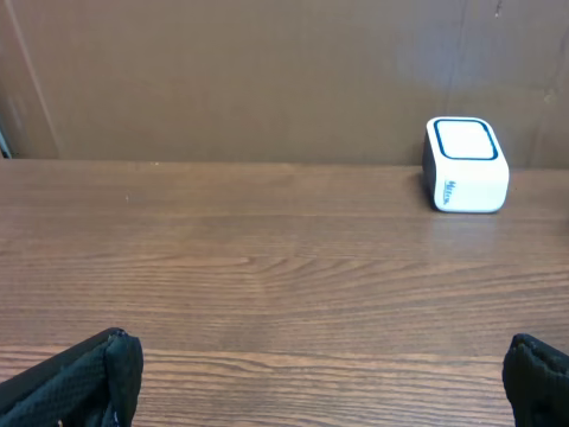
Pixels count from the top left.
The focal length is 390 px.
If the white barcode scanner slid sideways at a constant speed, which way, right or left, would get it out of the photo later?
left

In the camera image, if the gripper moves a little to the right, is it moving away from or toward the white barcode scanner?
toward

